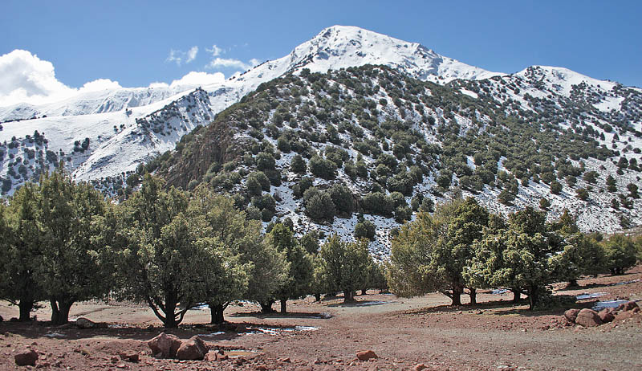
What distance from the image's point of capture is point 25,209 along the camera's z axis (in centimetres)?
1884

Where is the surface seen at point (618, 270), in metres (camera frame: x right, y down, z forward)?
(35.94, 10.23, 47.56)

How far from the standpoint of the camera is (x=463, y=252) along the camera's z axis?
83.3 ft

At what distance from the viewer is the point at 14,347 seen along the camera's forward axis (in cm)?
1069

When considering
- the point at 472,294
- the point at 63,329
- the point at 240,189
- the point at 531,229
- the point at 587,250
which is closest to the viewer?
the point at 63,329

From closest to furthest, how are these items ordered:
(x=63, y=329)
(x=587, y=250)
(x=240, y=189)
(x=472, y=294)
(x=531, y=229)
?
(x=63, y=329) < (x=531, y=229) < (x=472, y=294) < (x=587, y=250) < (x=240, y=189)

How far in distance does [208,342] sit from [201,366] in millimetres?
4823

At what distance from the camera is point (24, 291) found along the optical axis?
1862 cm

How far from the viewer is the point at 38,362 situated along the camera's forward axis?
29.8 feet

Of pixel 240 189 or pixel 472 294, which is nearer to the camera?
pixel 472 294

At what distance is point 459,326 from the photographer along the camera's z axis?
18516 mm

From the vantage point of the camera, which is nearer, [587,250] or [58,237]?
[58,237]

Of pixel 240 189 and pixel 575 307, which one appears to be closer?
pixel 575 307

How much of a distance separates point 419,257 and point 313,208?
48755mm

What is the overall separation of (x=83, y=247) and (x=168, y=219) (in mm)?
3986

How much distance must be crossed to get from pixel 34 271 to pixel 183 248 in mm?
6478

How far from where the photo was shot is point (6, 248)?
17.8 meters

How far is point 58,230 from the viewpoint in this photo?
18203 millimetres

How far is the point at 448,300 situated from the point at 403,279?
10.9 metres

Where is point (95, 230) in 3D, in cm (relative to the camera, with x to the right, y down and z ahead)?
(-1083, 214, 1892)

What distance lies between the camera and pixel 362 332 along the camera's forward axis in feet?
60.6

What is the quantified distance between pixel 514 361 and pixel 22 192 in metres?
22.5

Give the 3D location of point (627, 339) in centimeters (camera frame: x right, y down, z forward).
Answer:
(876, 439, 1123)
